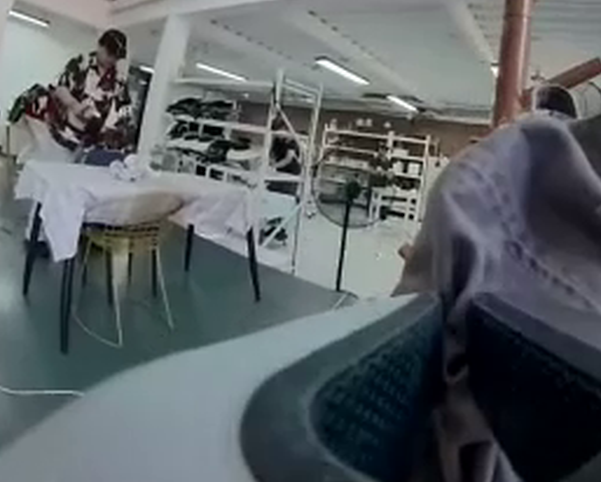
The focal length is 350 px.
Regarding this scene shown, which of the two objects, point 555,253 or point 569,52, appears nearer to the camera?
point 555,253

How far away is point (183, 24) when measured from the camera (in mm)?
3983

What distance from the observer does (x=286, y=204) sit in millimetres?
4235

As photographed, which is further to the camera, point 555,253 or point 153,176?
point 153,176

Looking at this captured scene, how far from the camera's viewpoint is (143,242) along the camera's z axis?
200.8 centimetres

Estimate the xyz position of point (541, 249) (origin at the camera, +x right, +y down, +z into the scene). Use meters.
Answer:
(0.078, 0.007, 0.102)

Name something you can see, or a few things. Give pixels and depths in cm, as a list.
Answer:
- cap [539,207]: 10.0 cm

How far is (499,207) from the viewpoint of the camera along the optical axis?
0.102 m

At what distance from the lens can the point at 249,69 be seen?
514.7 cm

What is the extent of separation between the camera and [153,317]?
7.089 feet

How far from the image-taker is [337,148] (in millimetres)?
6447

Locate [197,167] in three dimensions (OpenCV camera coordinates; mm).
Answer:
(-1078, -711, 3826)

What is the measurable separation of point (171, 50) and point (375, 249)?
358.6cm

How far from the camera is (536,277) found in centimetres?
10.2

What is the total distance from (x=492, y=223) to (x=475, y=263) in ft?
0.047

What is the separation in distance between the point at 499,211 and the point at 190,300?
2.483 meters

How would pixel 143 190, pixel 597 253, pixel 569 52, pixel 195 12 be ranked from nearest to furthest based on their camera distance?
pixel 597 253 < pixel 143 190 < pixel 569 52 < pixel 195 12

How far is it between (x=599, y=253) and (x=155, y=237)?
217.7cm
